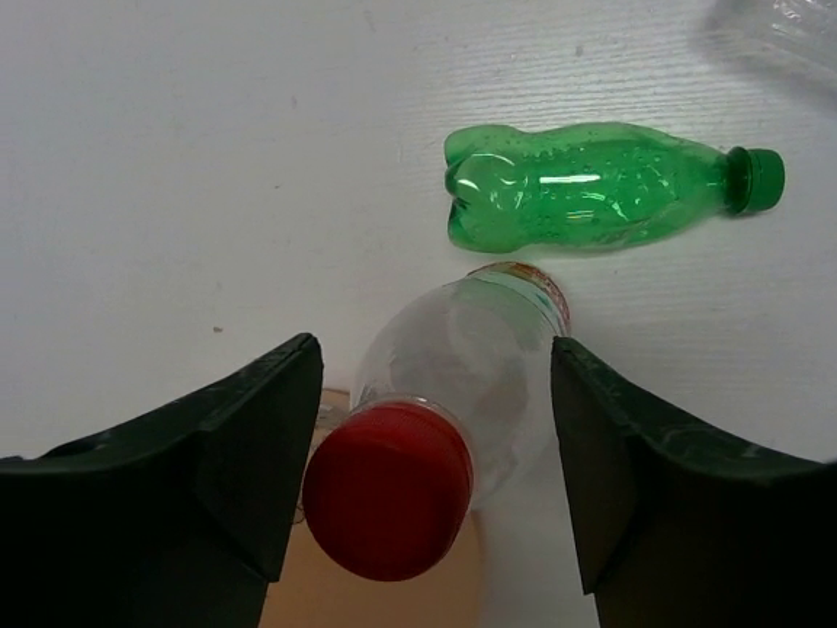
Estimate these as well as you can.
**Question:** Pulled directly away from the camera, would the green bottle at pixel (x=595, y=199) lead the way ahead of the upright red-capped bottle at pixel (x=435, y=419)?
Options: no | yes
**Answer:** yes

**Question:** Would a small move of the gripper to the camera's right take it farther from the green bottle at pixel (x=595, y=199)?
Options: yes | no
**Answer:** no

**Question:** If someone named the wrong side of the green bottle at pixel (x=595, y=199) for the upright red-capped bottle at pixel (x=435, y=419) from the camera's view, which side would a correction say: right or left?
Options: left | right
**Answer:** left

